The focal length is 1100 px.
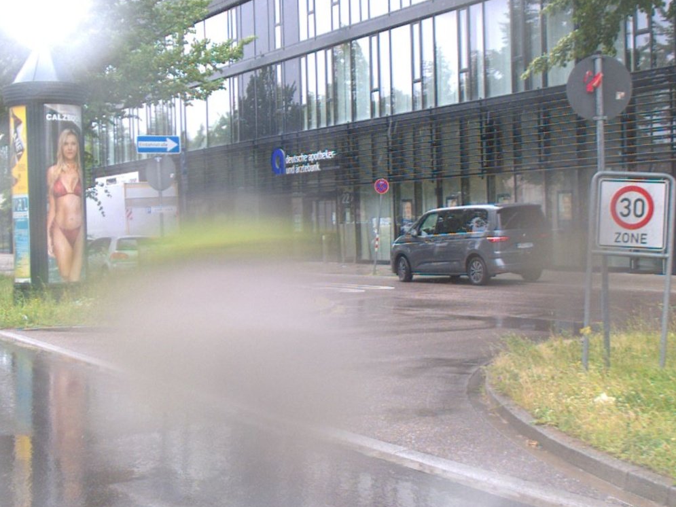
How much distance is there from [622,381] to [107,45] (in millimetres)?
18585

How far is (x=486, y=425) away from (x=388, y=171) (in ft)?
98.2

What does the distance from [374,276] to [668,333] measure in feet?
62.4

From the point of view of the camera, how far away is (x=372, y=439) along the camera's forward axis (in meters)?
8.27

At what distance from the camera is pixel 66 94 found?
21.7 m

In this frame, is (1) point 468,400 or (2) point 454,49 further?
(2) point 454,49

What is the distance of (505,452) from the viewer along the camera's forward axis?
7.69 m

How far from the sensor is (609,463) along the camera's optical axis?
6.89 m

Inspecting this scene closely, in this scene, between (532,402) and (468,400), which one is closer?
(532,402)

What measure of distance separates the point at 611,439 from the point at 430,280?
22.5 metres

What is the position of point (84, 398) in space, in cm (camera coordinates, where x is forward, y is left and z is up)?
(2198, 511, -279)

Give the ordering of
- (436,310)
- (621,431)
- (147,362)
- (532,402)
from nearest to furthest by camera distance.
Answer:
1. (621,431)
2. (532,402)
3. (147,362)
4. (436,310)

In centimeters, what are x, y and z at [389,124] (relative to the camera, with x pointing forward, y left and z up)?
(3866, -180, 432)

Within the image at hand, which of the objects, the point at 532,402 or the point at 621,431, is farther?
the point at 532,402

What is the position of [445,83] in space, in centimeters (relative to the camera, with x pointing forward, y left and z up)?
(3647, -354, 539)

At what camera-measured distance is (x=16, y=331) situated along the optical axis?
17.4 meters

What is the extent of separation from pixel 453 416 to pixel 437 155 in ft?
90.6

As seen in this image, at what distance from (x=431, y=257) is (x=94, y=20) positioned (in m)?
11.3

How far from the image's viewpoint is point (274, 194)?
47701 millimetres

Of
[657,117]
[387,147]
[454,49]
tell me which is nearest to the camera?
[657,117]

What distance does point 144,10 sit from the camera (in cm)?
2654

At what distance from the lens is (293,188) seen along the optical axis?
168ft

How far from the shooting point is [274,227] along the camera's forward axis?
156 ft
